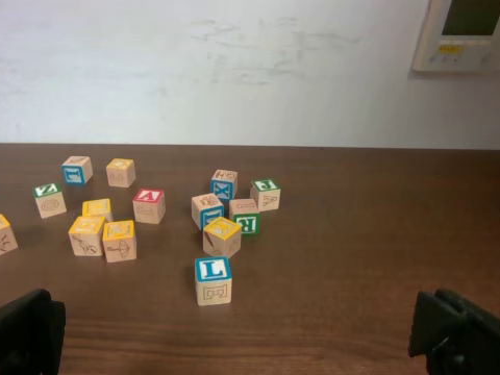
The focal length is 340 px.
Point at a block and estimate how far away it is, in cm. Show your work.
Location: (214, 269)
Edges: (212, 257), (215, 304)
Span in pixels = √((215 - 212)² + (304 - 257)²) = 47 px
Physical span ≈ 4.2 cm
Depth = focal length · physical span / span in pixels = 340 · 4.2 / 47 = 30.4 cm
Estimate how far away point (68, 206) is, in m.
0.446
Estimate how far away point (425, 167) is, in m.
0.566
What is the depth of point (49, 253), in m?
0.366
